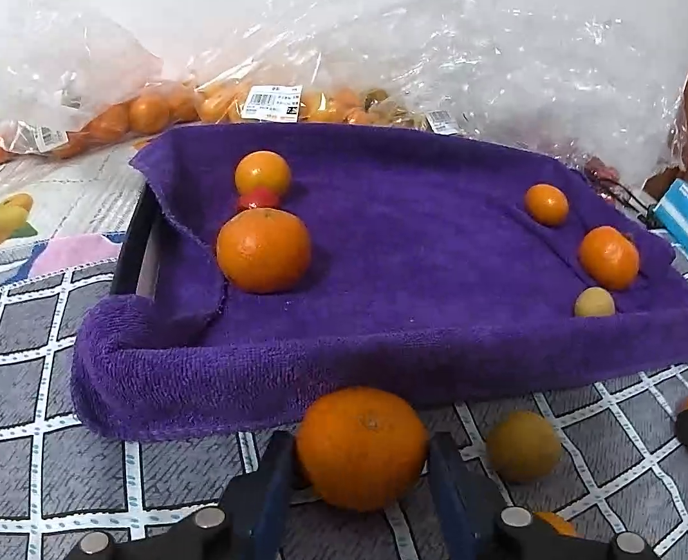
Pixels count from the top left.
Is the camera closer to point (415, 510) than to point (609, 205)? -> yes
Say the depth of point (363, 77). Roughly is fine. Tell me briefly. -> 366 mm or so.
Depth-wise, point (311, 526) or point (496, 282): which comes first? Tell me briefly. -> Point (311, 526) sits closer.
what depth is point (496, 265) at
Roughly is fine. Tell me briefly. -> Depth: 224 mm.
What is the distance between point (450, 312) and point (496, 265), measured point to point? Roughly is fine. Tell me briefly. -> The distance is about 61 mm.
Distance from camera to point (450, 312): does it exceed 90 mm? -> yes
